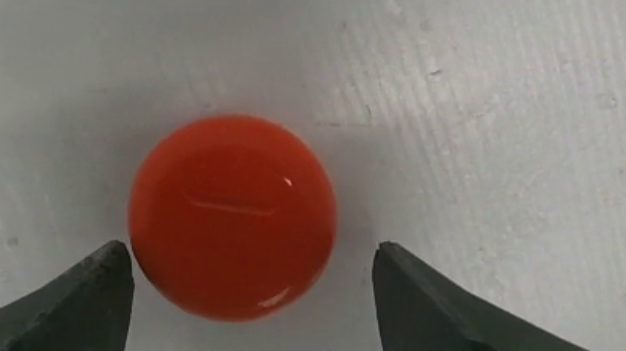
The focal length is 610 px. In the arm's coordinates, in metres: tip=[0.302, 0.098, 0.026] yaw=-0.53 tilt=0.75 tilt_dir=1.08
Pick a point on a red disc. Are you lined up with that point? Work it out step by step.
Red disc: at (231, 206)
Where the gripper would land if lowered vertically: (253, 258)
Gap right in the image ≈ -0.005 m
Gap up in the image ≈ 0.014 m
Image right, in the arm's axes = (cos(yaw), sin(yaw)) = (cos(-0.53), sin(-0.53)) = (0.863, -0.506)
Image up, in the arm's axes = (-sin(yaw), cos(yaw)) = (0.506, 0.863)
Move = gap right × image right + gap up × image up = -0.005 × (0.863, -0.506) + 0.014 × (0.506, 0.863) = (0.003, 0.015) m
New position = tip + move = (0.302, 0.098) + (0.003, 0.015) = (0.305, 0.113) m
Distance to move = √(0.003² + 0.015²) = 0.015 m
Lined up (within 0.02 m)? 0.015 < 0.02, so yes
